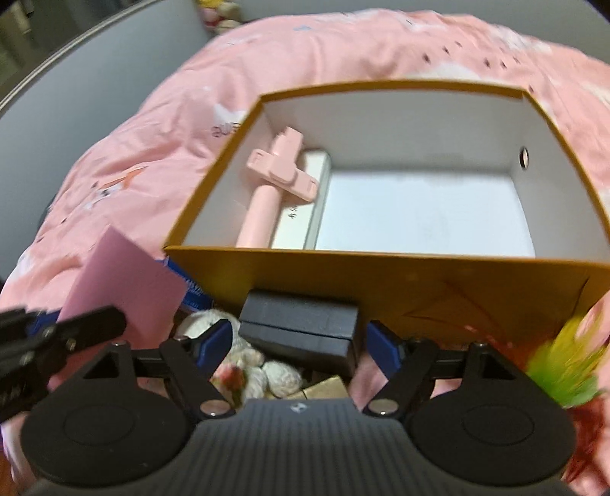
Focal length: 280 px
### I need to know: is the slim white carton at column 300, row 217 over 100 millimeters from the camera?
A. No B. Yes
B

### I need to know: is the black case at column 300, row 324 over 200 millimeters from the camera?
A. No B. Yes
A

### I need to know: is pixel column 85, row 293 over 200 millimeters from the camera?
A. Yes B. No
B

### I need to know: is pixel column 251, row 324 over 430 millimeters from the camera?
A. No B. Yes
A

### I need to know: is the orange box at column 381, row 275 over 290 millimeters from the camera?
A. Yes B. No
B

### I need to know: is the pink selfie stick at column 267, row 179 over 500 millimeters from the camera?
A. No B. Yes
A

